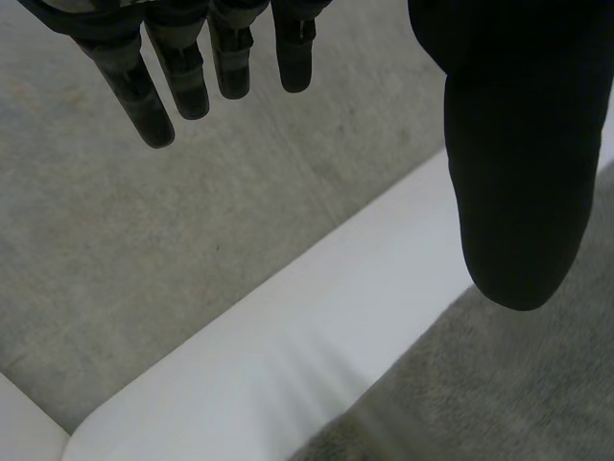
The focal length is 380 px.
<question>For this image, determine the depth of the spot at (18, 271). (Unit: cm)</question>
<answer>About 54.7 cm</answer>
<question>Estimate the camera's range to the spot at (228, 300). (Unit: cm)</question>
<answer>About 66.1 cm</answer>
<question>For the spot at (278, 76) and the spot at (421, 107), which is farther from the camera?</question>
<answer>The spot at (421, 107)</answer>
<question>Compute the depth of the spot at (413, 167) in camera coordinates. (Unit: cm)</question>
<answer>About 76.1 cm</answer>
